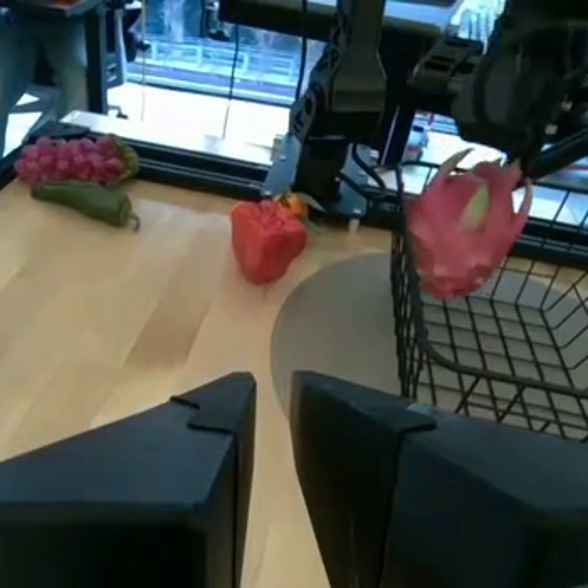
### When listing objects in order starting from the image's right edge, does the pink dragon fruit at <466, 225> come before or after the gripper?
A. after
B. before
B. before

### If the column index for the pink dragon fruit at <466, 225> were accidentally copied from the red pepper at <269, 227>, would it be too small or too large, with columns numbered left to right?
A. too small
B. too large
A. too small

